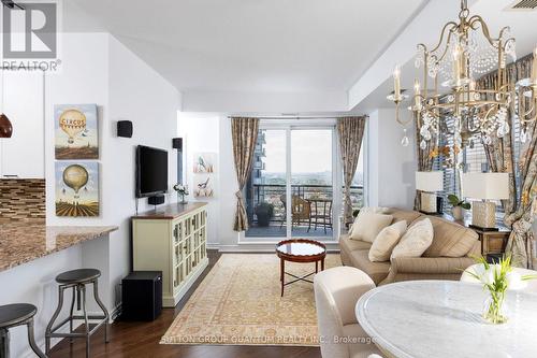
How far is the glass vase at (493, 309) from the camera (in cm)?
148.7
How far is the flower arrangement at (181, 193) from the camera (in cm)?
493.0
